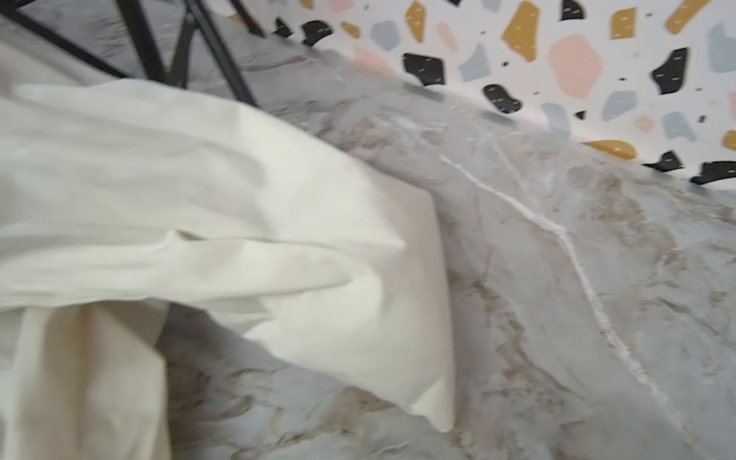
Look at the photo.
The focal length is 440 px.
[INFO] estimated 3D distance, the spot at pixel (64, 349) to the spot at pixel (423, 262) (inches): 7.4
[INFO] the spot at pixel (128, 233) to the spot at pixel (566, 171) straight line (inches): 15.1
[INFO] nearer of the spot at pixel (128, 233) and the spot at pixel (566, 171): spot at pixel (128, 233)
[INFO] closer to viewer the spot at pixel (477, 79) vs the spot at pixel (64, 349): spot at pixel (64, 349)
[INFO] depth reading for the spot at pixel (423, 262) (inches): 10.5
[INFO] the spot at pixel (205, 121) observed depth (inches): 11.0
